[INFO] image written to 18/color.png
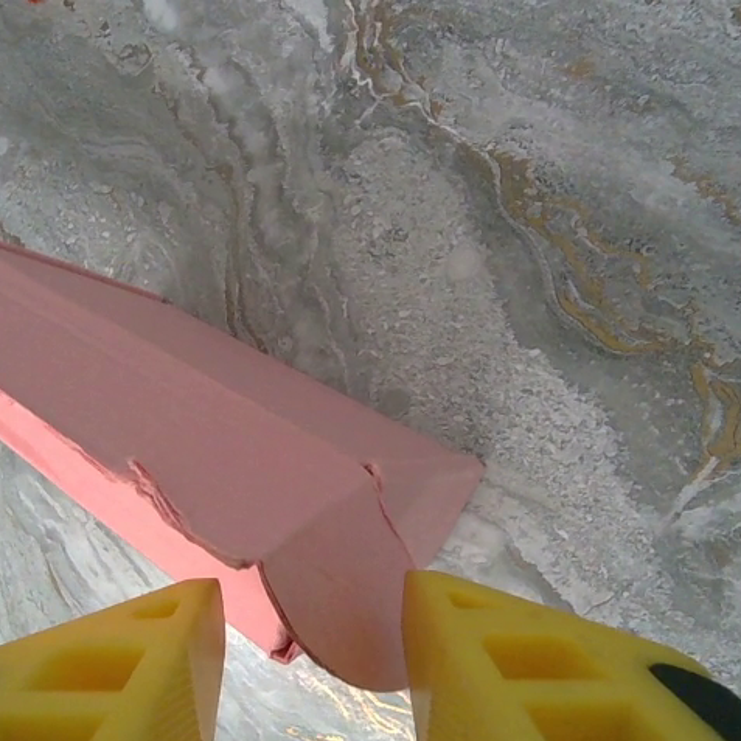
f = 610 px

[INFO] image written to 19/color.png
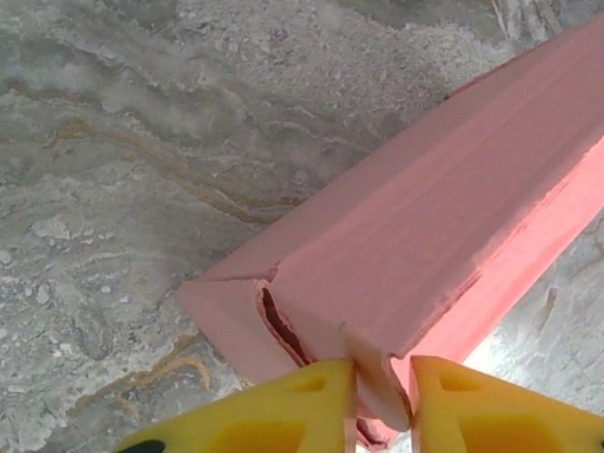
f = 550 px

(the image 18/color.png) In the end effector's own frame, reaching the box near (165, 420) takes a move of one inch to the left, one inch up and one inch forward.
